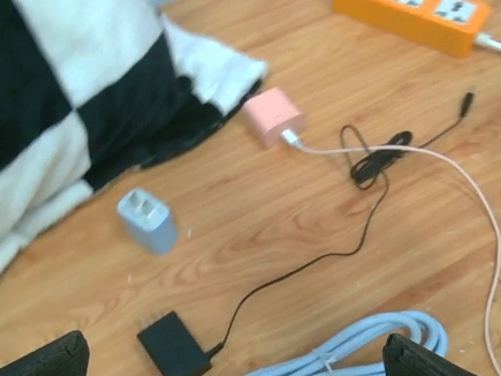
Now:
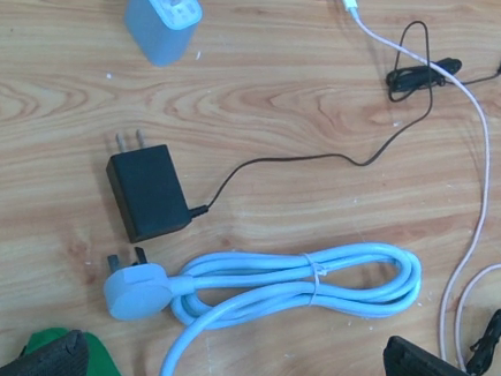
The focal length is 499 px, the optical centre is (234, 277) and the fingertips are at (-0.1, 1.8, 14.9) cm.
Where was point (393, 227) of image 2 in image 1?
[405, 292]
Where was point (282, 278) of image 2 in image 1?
out of view
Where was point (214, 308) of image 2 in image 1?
out of view
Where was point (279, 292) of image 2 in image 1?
out of view
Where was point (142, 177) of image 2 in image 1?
[162, 342]
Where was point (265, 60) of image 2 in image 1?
[242, 212]
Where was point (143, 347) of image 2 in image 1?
out of view
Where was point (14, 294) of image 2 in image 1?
out of view
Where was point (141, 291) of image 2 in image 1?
out of view
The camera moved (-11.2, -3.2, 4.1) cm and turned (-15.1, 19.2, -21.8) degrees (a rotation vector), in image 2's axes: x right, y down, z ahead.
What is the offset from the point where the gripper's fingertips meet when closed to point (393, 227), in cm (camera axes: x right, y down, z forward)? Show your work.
Match in image 1: (405, 292)
Lens distortion: small
With the camera's turn undone = (405, 292) rotated by (15.1, -19.2, 21.8) degrees = (243, 193)
Shift in x = 243 - 393 = -150 px
Pixels from centre = 243 - 234 = 9 px
Depth = (focal length * move right - pixels from centre * move ahead) / shift = (499 * (-11.2) - 9 * 4.1) / (-150) = (-5588.8 - 36.9) / (-150) = -5625.7 / (-150) = 37.5 cm
Right of the camera = (x - centre x) * depth / focal length = (393 - 234) * 37.5 / 499 = 11.9 cm
Down from the camera = (y - centre y) * depth / focal length = (227 - 277) * 37.5 / 499 = -3.8 cm
From the fingertips = (right, down, depth) - fingertips = (11.9, -3.8, 37.5) - (-0.1, 1.8, 14.9) = (12.0, -5.6, 22.6) cm
If I closed now, would that point be between the fingertips? no
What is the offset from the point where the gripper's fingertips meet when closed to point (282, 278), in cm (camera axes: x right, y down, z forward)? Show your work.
Match in image 1: out of view, so can't triangulate
Estimated depth ≈ 30.6 cm
Right of the camera = (x - centre x) * depth / focal length = (282 - 234) * 30.6 / 499 = 2.9 cm
Down from the camera = (y - centre y) * depth / focal length = (278 - 277) * 30.6 / 499 = 0.1 cm
From the fingertips = (right, down, depth) - fingertips = (2.9, 0.1, 30.6) - (-0.1, 1.8, 14.9) = (3.0, -1.7, 15.7) cm
If I closed now, would that point be between the fingertips? no
